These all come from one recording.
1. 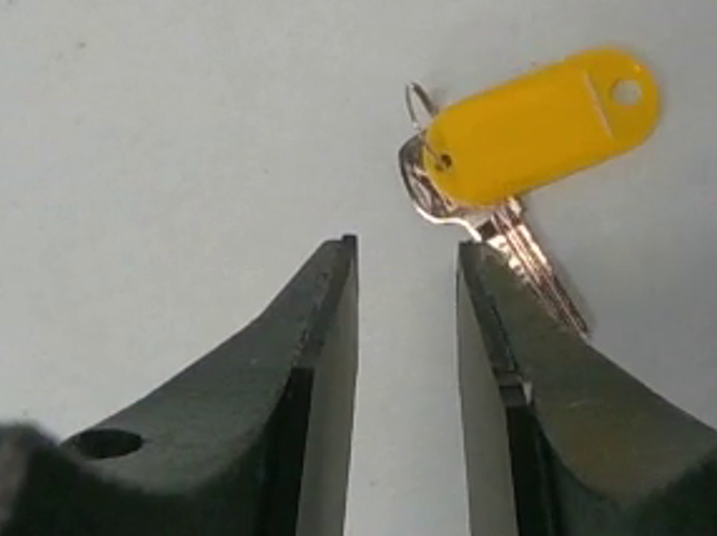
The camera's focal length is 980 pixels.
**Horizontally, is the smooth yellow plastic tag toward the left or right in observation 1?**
right

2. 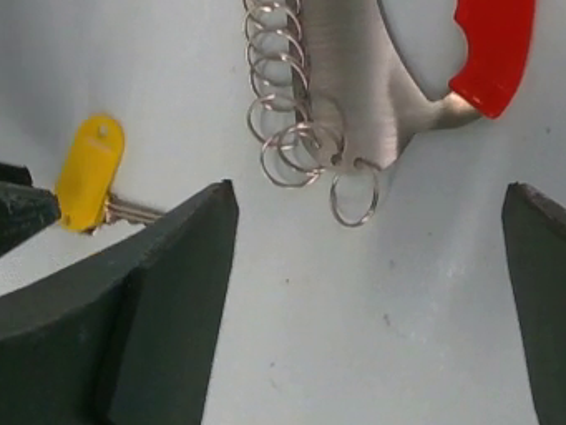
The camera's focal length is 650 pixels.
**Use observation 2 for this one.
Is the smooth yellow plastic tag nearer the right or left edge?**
left

